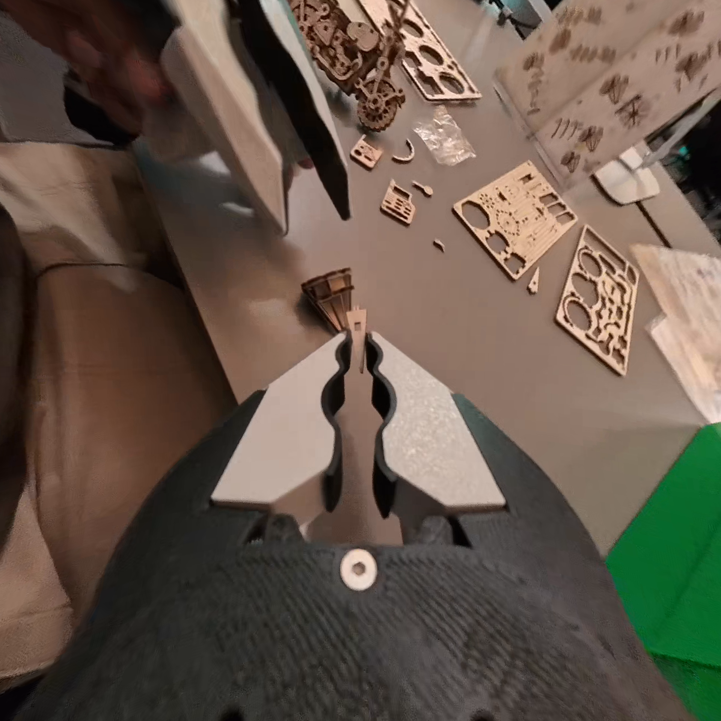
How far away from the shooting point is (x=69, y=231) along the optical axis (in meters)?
0.232

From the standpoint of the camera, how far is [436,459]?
73mm

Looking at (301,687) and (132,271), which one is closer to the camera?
(301,687)

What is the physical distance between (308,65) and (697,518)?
366mm

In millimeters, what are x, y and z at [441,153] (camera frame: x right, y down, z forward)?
(80, -205, 299)

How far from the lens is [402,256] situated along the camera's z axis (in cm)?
24.2

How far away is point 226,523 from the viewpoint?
60 millimetres

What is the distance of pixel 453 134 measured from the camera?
12.20 inches

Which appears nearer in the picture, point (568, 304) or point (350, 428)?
point (350, 428)

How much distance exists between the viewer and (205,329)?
17.5cm

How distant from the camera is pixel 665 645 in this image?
14.4 centimetres

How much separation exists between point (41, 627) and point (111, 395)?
0.122 metres

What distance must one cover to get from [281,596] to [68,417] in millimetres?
221

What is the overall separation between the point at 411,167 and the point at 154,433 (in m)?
0.305

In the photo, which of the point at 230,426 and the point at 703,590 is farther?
the point at 703,590

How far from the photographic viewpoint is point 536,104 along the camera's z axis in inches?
14.26

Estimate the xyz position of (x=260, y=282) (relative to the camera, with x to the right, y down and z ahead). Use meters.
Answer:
(-0.064, -0.049, 0.193)

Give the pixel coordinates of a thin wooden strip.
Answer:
[358, 326]
